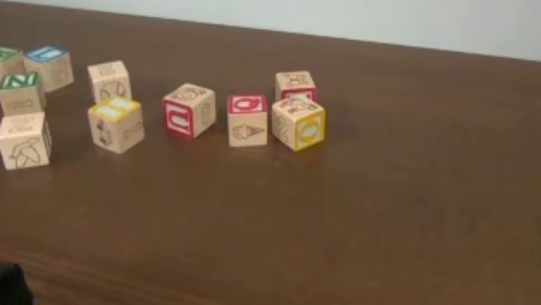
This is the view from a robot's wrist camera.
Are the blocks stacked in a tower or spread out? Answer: They are spread out across the table.
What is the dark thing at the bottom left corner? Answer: part of a black object, possibly the gripper
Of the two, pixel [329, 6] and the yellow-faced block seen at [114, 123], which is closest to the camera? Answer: yellow-faced block seen at [114, 123]
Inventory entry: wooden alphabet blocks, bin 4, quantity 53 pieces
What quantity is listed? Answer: 53 pieces
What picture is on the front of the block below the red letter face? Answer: an ice cream cone
